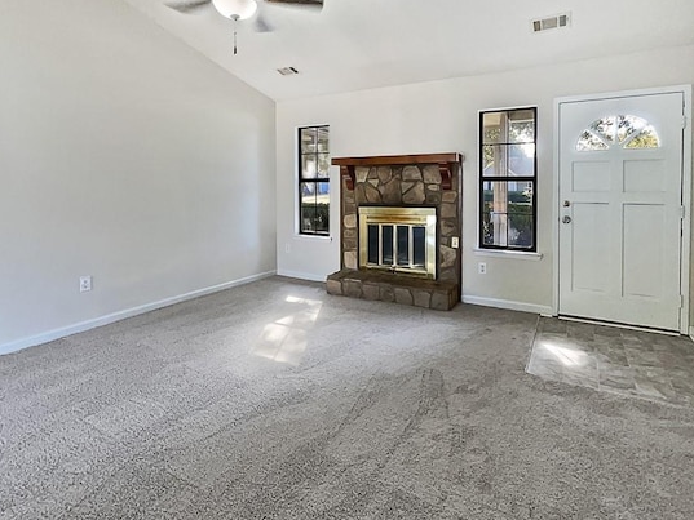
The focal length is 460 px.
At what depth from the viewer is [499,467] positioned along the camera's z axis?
2014 mm

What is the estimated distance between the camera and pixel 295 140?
627 cm

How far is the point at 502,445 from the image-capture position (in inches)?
86.0

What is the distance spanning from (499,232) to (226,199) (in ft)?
10.7

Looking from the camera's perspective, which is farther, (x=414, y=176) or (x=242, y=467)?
(x=414, y=176)

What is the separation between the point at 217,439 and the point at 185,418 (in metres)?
0.32

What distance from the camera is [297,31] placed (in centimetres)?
438

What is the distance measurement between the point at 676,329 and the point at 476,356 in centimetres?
197

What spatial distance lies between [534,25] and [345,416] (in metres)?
3.41

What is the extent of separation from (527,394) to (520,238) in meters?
2.36

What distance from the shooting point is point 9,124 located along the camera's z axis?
3471 mm

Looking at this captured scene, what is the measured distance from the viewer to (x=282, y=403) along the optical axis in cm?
265

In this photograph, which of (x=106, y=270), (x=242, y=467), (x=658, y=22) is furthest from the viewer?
(x=106, y=270)

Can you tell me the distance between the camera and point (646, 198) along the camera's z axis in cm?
398

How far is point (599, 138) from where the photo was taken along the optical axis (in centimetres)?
417

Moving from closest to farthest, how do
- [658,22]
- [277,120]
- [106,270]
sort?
[658,22] < [106,270] < [277,120]

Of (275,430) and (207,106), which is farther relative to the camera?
(207,106)

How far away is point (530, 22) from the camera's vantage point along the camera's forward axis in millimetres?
3718

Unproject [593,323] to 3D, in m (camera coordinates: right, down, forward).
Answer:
(2.32, 0.59, 4.28)

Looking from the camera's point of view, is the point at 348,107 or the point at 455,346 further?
the point at 348,107

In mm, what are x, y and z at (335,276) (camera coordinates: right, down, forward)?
(-139, 202, 5480)

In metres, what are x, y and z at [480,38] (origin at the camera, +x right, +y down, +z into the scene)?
(1.18, -1.96, 4.05)

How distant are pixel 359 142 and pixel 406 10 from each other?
202 cm
